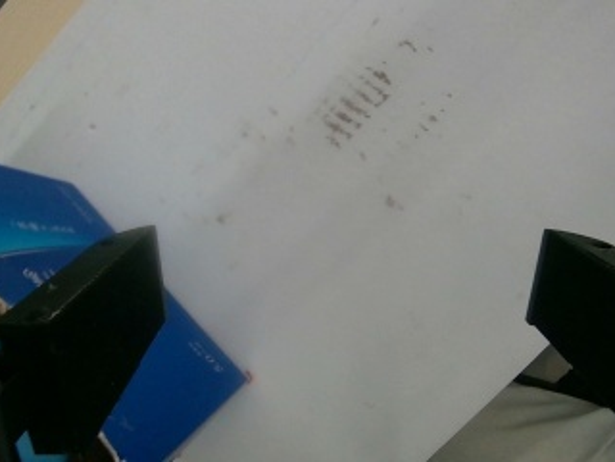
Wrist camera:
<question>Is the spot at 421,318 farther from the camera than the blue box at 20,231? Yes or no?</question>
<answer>yes</answer>
